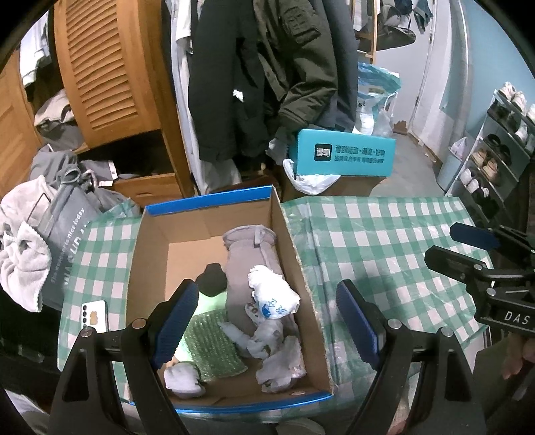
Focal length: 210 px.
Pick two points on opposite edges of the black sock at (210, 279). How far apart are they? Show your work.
Actual size ~ 4.6 cm
Opposite edges: (205, 268), (218, 294)
Size in the image = sqrt((218 - 205)**2 + (294 - 268)**2) = 29 px
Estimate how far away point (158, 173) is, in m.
0.836
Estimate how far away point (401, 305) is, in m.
0.304
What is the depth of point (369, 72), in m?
0.428
